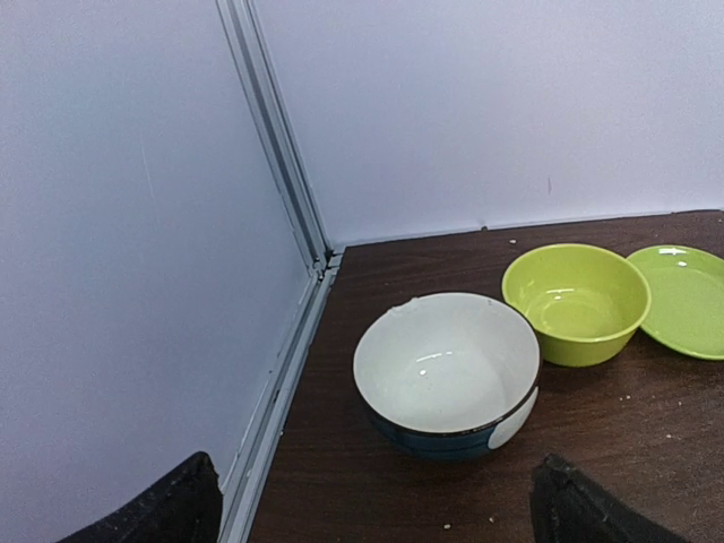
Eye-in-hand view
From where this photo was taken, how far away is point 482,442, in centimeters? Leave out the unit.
18.1

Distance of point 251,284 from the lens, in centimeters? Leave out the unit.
36.9

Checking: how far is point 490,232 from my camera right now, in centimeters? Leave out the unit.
44.1

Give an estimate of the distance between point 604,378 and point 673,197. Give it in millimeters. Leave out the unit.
338

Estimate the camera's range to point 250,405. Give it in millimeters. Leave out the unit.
322

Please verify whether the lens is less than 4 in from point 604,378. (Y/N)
N.

